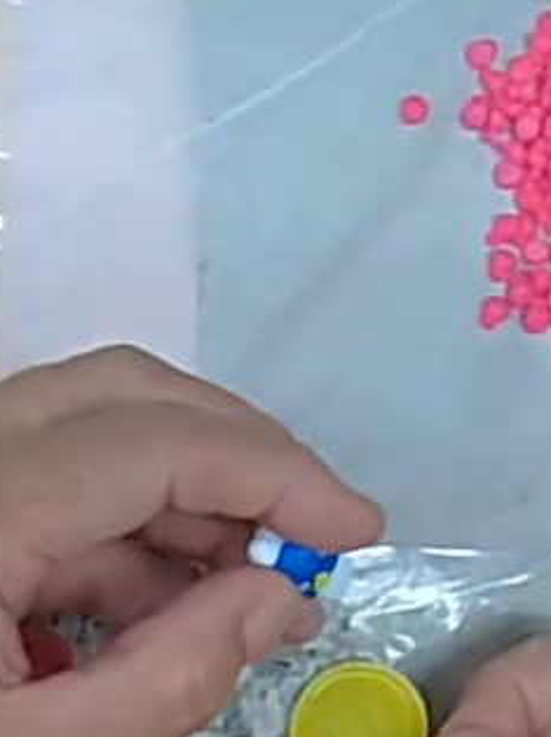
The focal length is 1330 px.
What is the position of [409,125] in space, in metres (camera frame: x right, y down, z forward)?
(0.030, -0.054, 0.308)

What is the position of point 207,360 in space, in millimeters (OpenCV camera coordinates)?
(-15, -2, 294)

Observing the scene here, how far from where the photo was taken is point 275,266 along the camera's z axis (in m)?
0.300

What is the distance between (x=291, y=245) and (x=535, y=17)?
0.080m

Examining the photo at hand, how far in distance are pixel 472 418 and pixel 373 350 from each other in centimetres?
2.8

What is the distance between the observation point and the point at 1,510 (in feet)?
0.615

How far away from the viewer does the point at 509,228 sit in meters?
0.313

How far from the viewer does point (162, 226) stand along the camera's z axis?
0.961 feet

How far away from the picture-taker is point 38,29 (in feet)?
0.952

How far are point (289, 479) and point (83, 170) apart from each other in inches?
4.16

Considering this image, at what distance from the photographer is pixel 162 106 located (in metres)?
0.294

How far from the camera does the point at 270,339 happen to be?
299 millimetres

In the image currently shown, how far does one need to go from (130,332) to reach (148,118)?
4.7 cm

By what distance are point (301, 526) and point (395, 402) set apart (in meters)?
0.093

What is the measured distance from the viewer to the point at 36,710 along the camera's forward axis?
19.2cm

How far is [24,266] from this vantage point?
0.283 metres

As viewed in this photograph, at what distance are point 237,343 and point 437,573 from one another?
6.9cm

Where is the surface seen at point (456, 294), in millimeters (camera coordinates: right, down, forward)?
(41, -16, 308)
